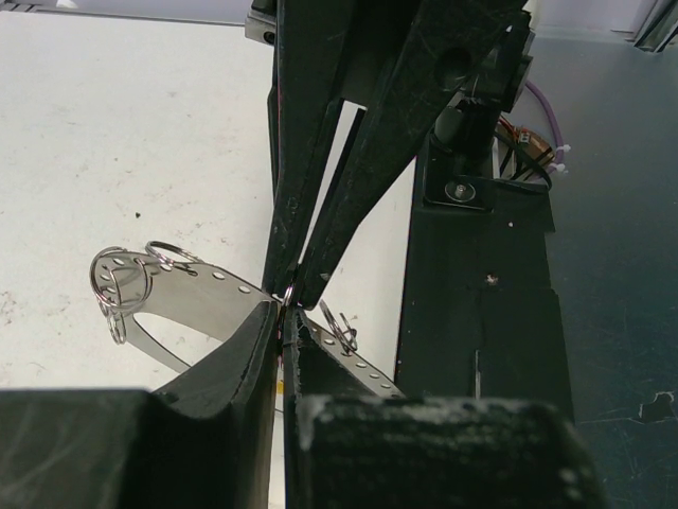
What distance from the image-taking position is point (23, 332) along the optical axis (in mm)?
376

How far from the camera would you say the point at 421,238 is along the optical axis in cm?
45.2

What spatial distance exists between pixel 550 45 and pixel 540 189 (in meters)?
0.30

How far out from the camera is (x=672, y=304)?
41.9cm

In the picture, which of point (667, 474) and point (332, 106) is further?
point (667, 474)

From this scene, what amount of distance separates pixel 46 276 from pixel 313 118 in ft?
1.33

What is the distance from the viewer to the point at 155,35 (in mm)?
678

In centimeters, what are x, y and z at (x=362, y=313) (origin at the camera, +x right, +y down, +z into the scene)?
(2.0, 5.1, 40.2)

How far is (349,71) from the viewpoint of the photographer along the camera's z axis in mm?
116

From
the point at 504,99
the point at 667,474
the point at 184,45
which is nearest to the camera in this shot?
the point at 667,474

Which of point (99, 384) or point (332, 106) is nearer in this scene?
point (332, 106)

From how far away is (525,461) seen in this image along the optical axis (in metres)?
0.03

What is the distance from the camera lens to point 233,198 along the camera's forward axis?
18.86 inches

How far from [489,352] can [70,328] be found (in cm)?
35.8

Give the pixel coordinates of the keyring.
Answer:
[149, 248]

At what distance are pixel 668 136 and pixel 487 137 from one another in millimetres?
231

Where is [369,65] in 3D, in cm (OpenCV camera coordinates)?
(0.7, -4.7, 11.6)

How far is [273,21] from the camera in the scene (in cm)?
15.6
